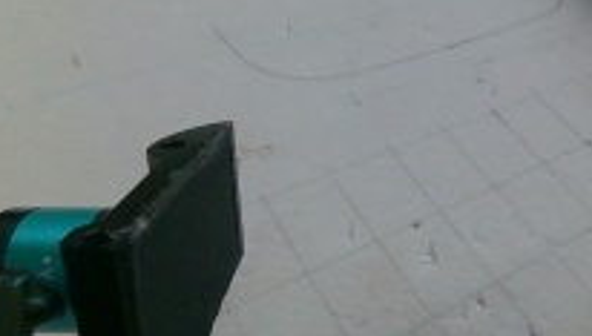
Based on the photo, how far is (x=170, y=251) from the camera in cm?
7.9

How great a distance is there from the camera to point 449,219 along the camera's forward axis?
161 mm

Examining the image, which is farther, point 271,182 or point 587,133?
point 587,133

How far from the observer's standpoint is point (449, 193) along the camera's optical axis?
0.166 m

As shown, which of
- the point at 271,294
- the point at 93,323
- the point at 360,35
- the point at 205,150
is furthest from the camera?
the point at 360,35

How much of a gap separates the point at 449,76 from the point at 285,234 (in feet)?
0.271

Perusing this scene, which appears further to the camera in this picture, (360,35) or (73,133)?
(360,35)

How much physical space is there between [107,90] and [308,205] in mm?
68

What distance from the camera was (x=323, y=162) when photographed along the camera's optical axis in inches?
6.75

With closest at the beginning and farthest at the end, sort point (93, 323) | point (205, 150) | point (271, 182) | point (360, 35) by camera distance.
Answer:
point (93, 323) < point (205, 150) < point (271, 182) < point (360, 35)

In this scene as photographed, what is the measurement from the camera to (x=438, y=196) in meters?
0.166

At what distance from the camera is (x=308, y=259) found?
15.1 centimetres

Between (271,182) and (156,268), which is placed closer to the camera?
(156,268)

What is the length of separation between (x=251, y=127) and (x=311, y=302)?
0.186ft

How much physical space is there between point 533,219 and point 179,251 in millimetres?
112

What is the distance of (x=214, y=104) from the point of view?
183mm

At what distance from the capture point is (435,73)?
0.200 metres

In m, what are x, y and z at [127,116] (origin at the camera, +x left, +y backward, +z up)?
(0.045, -0.178, 0.014)

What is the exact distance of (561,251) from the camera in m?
0.156

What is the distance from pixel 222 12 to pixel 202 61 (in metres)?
0.026

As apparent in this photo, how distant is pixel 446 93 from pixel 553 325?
0.081m

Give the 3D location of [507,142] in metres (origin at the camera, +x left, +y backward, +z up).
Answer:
(-0.064, -0.181, 0.008)

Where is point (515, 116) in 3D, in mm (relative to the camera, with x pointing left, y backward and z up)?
(-70, -189, 16)
